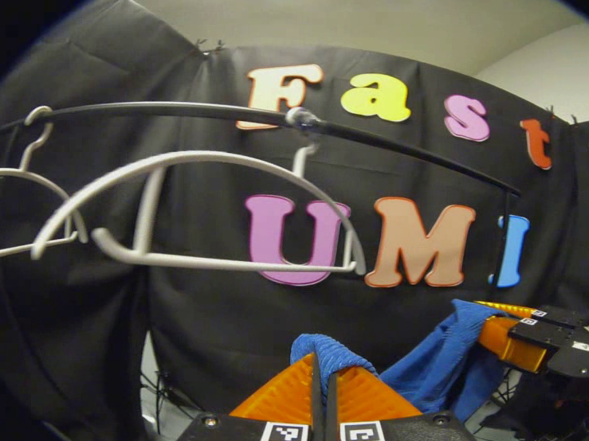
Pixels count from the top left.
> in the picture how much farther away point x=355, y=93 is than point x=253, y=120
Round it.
~49 centimeters
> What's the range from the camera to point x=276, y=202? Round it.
~77 centimeters
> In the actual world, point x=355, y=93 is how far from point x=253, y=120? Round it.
~65 centimeters
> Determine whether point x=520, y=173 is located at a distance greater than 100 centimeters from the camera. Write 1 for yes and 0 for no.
0
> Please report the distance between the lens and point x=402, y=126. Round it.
~68 centimeters
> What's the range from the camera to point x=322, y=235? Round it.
~74 centimeters
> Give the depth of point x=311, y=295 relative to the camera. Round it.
~70 centimeters
